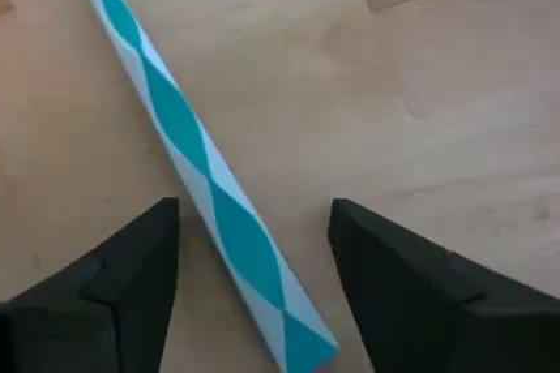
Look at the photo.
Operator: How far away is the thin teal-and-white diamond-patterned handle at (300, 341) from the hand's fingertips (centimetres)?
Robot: 3.2
